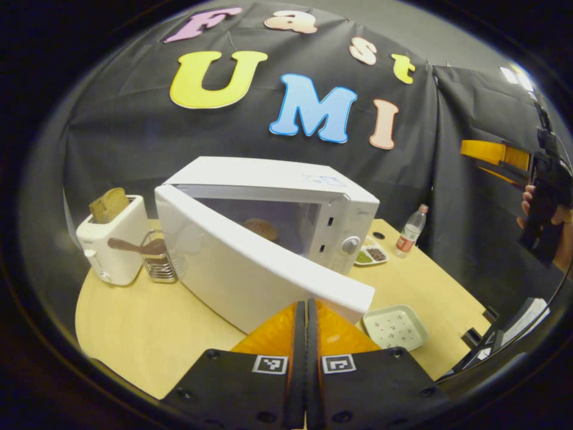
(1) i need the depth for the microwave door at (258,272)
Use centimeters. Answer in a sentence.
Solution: From where the picture was taken, the microwave door at (258,272) is about 17.0 centimetres away.
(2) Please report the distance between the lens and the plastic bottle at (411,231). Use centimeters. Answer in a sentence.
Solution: The range from the camera to the plastic bottle at (411,231) is 55.1 centimetres.
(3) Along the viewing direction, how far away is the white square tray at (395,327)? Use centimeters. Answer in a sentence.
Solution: The white square tray at (395,327) appears at a camera distance of 31.9 centimetres.
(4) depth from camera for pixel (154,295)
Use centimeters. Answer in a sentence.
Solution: The range from the camera to pixel (154,295) is 33.8 centimetres.
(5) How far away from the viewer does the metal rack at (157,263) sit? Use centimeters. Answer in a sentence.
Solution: Along the camera's viewing axis, the metal rack at (157,263) is 36.0 centimetres out.
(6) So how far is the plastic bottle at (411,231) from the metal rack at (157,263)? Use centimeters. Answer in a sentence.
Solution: The distance from the plastic bottle at (411,231) to the metal rack at (157,263) is 75.7 centimetres.
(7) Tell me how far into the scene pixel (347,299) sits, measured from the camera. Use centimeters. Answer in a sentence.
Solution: From the lens, pixel (347,299) is about 13.1 centimetres away.
